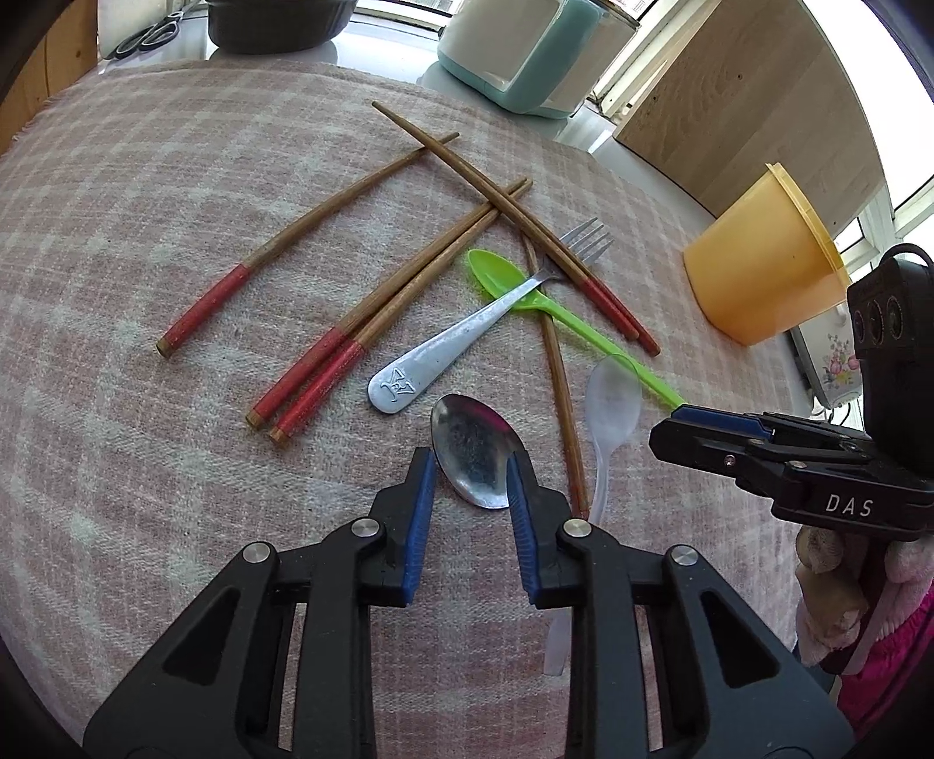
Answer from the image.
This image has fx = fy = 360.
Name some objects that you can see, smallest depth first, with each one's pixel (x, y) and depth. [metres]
- wooden chopstick: [309, 401], 0.113 m
- metal fork: [393, 387], 0.132 m
- metal spoon: [473, 445], 0.132 m
- wooden chopstick: [574, 465], 0.151 m
- green plastic spoon: [497, 275], 0.171 m
- clear plastic spoon: [613, 396], 0.173 m

